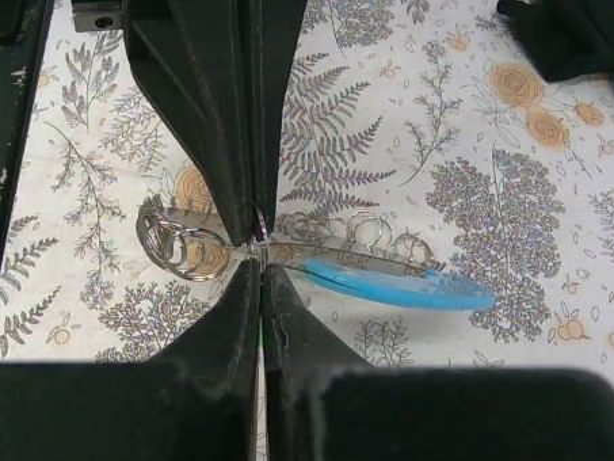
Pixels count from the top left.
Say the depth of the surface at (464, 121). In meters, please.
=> 0.367 m
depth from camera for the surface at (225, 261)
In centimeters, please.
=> 29.9 cm
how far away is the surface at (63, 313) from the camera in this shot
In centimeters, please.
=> 27.2 cm
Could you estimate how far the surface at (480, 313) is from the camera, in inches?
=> 12.2 in
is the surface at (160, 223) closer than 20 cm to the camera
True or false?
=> False
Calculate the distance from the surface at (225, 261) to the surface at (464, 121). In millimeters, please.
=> 191 mm
